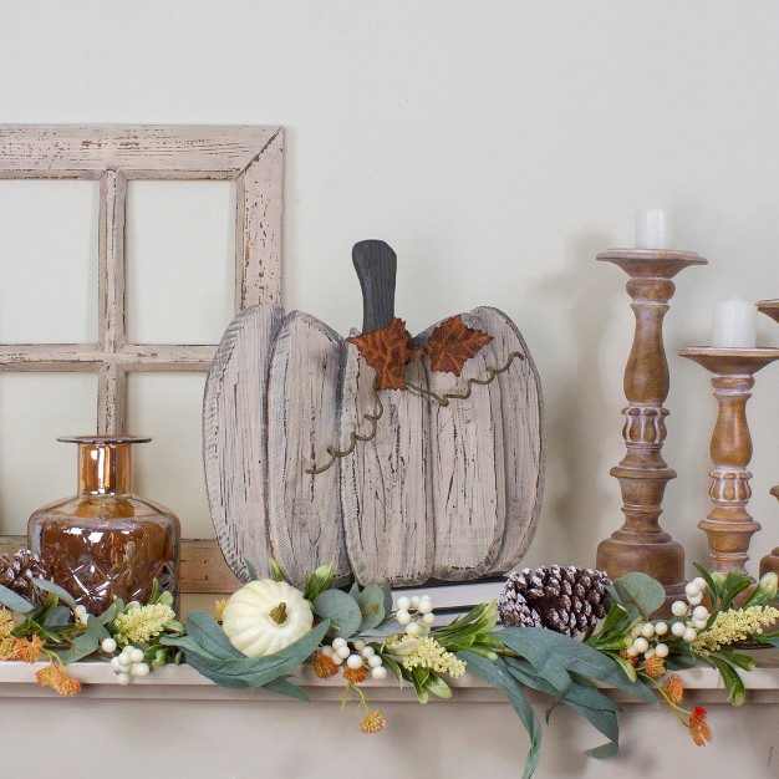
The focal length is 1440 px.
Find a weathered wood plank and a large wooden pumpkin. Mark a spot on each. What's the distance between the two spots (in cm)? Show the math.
Weathered wood plank: at (240, 439), depth ≈ 119.7 cm
Large wooden pumpkin: at (385, 478), depth ≈ 122.1 cm
Gap across the image ≈ 12.4 cm
Depth gap = 122.1 - 119.7 = 2.4 cm
Total distance = √(gap across the image² + depth gap²) = √(12.4² + 2.4²) = 12.6 cm
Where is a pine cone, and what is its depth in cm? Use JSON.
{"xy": [554, 599], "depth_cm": 113.6}
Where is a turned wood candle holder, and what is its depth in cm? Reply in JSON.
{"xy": [645, 423], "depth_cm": 129.6}
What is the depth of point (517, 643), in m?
1.102
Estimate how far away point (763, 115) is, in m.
1.377
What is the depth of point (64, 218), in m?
1.388
